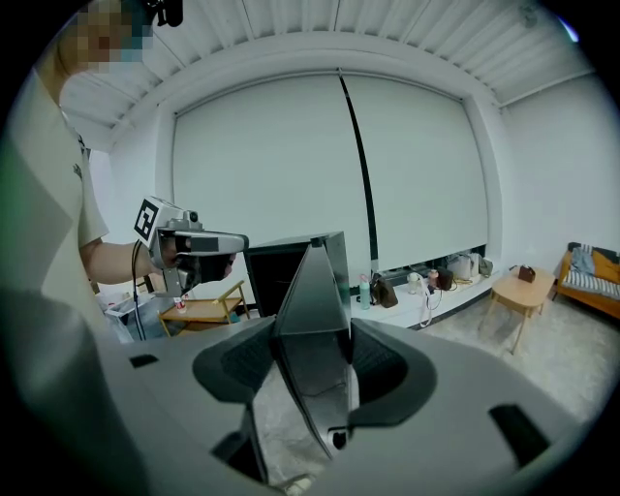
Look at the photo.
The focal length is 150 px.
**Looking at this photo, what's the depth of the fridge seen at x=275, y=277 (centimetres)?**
68.1 cm

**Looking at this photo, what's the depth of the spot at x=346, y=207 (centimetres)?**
115.9 cm

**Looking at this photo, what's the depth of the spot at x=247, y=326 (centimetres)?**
8.5 cm

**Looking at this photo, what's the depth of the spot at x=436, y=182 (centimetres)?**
111.9 cm

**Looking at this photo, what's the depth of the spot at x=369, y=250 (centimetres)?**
122.8 cm

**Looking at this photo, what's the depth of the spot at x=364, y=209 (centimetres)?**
116.9 cm

